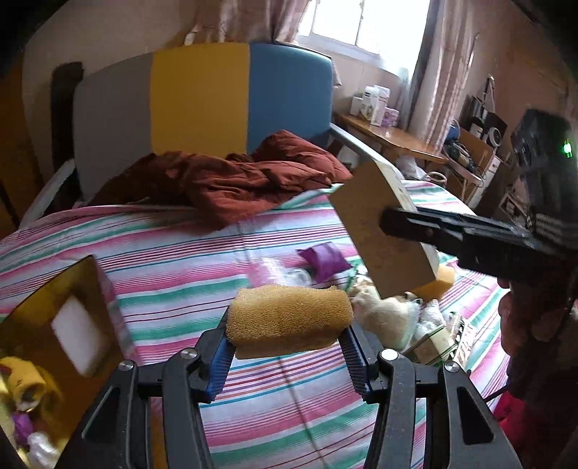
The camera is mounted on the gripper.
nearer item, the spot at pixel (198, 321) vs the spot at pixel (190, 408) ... the spot at pixel (190, 408)
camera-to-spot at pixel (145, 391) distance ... 5.6 cm
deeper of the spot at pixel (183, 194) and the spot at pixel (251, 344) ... the spot at pixel (183, 194)
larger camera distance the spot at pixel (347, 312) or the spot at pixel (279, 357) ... the spot at pixel (279, 357)
